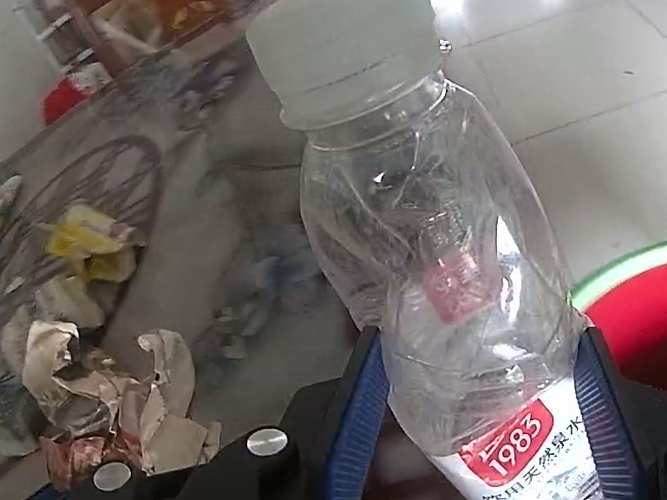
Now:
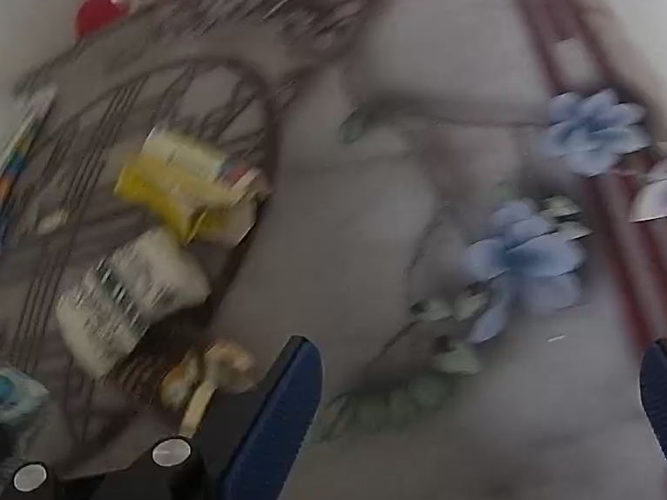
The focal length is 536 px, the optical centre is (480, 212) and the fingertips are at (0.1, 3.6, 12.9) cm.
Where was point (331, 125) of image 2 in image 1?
[193, 183]
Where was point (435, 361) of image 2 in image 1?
[221, 352]
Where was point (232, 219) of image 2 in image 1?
[121, 263]
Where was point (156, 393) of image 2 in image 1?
[70, 403]
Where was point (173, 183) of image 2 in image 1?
[79, 240]
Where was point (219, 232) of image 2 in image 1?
[112, 273]
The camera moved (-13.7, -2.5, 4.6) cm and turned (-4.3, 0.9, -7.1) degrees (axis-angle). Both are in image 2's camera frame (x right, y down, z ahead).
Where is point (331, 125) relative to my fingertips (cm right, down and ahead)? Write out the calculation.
In image 1: (193, 183)
Lens distortion: too large to triangulate
Estimated depth ≈ 33.9 cm
Right of the camera ≈ -9.8 cm
Down from the camera ≈ -5.7 cm
From the fingertips = (right, down, depth) - fingertips = (-9.8, -5.7, 33.9) - (0.1, 3.6, 12.9) = (-9.9, -9.3, 21.0) cm
Between the fingers? no
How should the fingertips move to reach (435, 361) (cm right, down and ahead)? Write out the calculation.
In image 1: (221, 352)
Lens distortion: too large to triangulate
Estimated depth ≈ 22.4 cm
Right of the camera ≈ -1.9 cm
Down from the camera ≈ 6.4 cm
From the fingertips = (right, down, depth) - fingertips = (-1.9, 6.4, 22.4) - (0.1, 3.6, 12.9) = (-2.0, 2.8, 9.5) cm
Between the fingers? no
